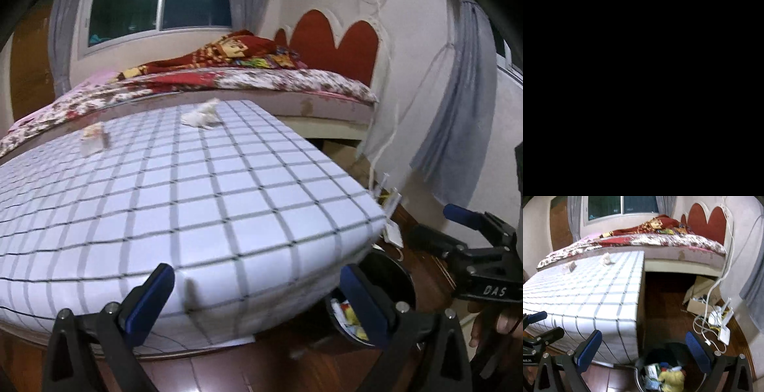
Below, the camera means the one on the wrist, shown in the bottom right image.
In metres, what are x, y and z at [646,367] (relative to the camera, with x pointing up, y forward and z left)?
(-0.283, 0.323, -0.011)

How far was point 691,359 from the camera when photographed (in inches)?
11.96

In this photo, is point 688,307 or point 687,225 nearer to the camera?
point 688,307

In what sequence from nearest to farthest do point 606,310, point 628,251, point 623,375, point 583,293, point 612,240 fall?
1. point 606,310
2. point 583,293
3. point 623,375
4. point 628,251
5. point 612,240

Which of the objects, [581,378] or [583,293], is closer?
[581,378]

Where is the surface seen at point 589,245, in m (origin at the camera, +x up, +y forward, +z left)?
(0.369, 0.625, 0.401)

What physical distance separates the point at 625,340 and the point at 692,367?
12.56 inches

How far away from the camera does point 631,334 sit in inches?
6.73

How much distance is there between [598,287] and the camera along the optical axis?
0.252 m

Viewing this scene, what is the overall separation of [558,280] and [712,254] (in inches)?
39.41

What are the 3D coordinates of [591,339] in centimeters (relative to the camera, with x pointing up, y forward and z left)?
(-4.3, 8.2, 4.9)

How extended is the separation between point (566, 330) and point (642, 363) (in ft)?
0.830

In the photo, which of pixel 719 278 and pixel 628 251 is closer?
pixel 628 251

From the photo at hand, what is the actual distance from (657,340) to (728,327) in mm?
596

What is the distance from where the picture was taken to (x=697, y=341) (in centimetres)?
7.9

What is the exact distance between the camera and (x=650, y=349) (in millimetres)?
304

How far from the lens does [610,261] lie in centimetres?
40.8

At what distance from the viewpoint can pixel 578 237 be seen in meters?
1.665

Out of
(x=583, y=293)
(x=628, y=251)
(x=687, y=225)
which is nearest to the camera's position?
(x=583, y=293)

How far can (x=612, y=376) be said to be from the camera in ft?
1.251

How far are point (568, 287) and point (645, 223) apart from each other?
1.790 meters

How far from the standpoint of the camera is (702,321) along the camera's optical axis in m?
0.663

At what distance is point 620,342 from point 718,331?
0.684 m
